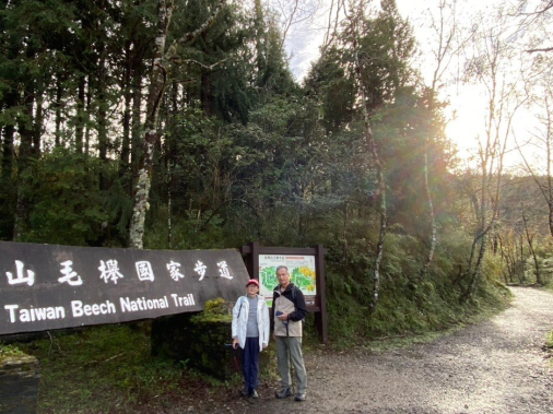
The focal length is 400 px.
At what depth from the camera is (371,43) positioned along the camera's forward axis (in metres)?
12.9

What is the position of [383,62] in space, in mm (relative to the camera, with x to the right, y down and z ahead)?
(3461, -4794, 13807)

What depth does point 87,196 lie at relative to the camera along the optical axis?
8.67 metres

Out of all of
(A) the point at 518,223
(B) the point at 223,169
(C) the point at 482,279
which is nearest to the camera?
(B) the point at 223,169

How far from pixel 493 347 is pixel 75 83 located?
11.3 metres

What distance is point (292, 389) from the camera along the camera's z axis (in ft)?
19.2

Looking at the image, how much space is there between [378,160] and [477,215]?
10.5m

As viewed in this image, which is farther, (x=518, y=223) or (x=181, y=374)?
(x=518, y=223)

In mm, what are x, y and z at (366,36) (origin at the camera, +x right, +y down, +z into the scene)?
(2682, -5208, 12637)

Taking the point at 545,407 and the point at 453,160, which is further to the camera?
the point at 453,160

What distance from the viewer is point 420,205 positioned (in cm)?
1520

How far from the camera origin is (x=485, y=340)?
10453 millimetres

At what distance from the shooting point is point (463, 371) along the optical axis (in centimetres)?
746

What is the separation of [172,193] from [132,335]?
4746 mm

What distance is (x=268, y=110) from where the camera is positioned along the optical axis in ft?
37.8

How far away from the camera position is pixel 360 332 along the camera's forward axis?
10121 millimetres

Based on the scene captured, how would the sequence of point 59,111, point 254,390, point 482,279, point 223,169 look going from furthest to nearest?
1. point 482,279
2. point 223,169
3. point 59,111
4. point 254,390

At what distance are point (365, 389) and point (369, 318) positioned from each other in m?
4.53

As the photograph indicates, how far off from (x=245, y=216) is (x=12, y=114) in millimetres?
6254

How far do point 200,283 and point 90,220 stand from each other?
4.08 meters

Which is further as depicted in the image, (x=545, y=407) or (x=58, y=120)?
(x=58, y=120)

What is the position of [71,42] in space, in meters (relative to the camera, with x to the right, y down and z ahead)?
(-4.97, -3.99, 9.22)

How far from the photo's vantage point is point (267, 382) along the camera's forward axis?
5.94m
